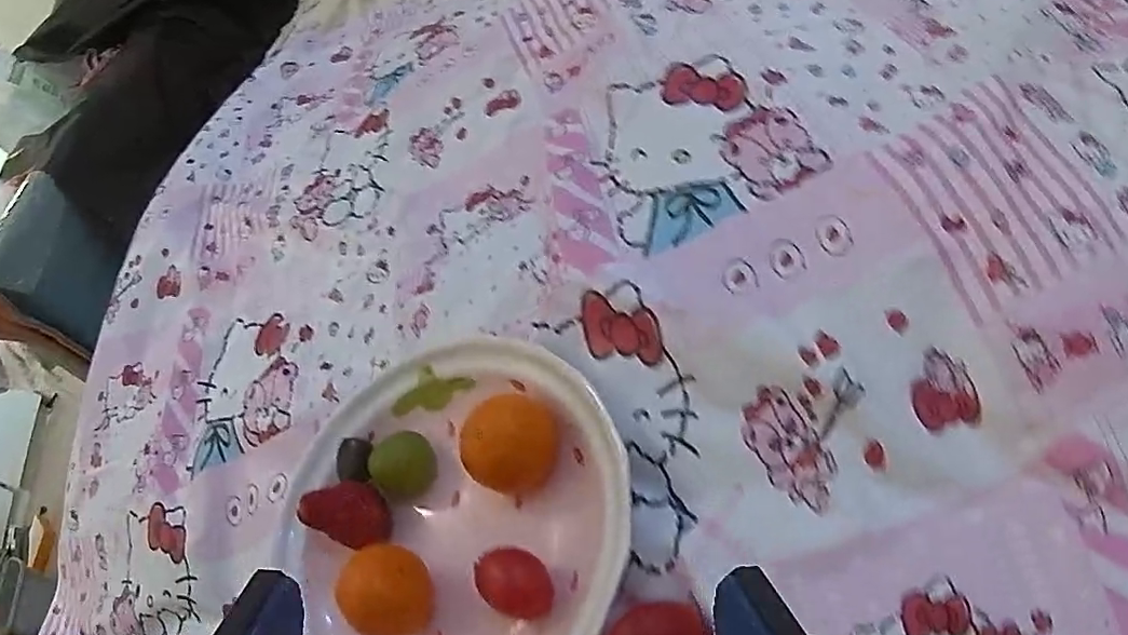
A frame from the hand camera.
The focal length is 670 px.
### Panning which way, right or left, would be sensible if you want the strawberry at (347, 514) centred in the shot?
left

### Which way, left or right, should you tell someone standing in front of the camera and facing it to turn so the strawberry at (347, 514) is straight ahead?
right

